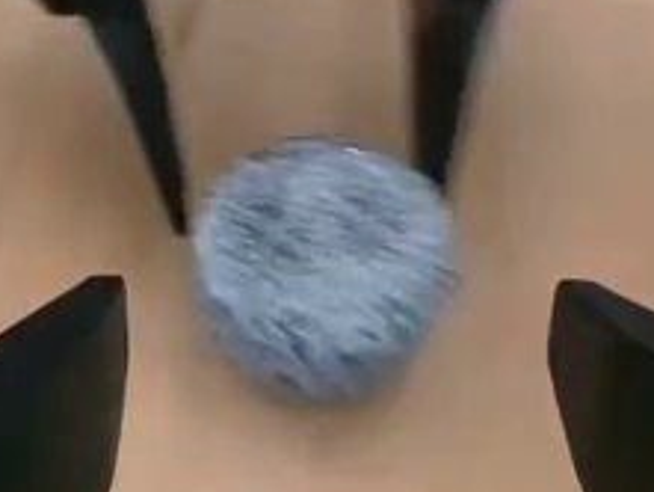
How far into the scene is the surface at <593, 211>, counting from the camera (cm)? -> Somewhere near 28.4cm.
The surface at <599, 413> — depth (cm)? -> Somewhere near 9.8cm.
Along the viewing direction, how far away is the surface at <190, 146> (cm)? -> The surface at <190, 146> sits about 27.6cm away.
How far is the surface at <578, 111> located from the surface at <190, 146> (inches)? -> About 4.8in, straight-line.
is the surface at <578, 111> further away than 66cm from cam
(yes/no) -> no
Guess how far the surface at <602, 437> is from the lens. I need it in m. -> 0.097m from the camera.
